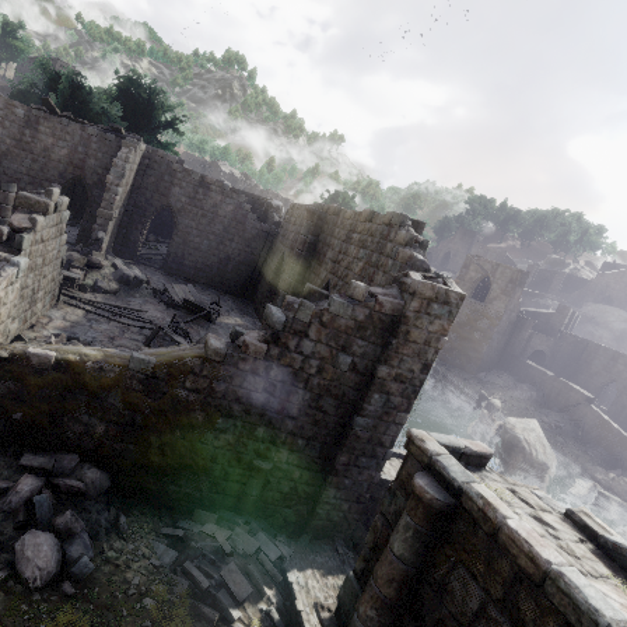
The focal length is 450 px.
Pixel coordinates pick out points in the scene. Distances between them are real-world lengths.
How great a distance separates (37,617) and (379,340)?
8.62 metres

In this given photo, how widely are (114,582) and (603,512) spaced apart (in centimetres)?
3218

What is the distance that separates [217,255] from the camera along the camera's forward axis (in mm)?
28913

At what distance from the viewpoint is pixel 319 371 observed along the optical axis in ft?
36.0

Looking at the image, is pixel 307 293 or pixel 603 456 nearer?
pixel 307 293

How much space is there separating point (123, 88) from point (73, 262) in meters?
36.5

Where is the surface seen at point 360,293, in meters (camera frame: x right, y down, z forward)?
(1.07, -0.46, 10.59)

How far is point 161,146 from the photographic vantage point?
171 feet

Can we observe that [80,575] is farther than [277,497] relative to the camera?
No

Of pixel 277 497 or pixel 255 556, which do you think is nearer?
pixel 255 556

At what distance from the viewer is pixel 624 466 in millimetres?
34615

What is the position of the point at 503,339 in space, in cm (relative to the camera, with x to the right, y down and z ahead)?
(1937, 272, 4772)

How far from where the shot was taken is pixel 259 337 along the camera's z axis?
34.4 ft

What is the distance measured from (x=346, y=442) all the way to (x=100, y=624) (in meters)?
6.38

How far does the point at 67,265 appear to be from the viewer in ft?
62.1

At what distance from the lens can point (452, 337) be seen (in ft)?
159

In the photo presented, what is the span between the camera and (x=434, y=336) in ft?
36.4

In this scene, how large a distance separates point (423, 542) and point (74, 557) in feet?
21.2

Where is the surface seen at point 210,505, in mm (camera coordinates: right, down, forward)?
(-2652, 4938, 11211)

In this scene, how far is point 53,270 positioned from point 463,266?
42421mm

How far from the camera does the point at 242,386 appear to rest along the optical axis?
418 inches

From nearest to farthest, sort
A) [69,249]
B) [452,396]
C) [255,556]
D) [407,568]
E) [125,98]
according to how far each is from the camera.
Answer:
[407,568] → [255,556] → [69,249] → [452,396] → [125,98]

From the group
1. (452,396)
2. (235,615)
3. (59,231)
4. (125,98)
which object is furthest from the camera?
(125,98)
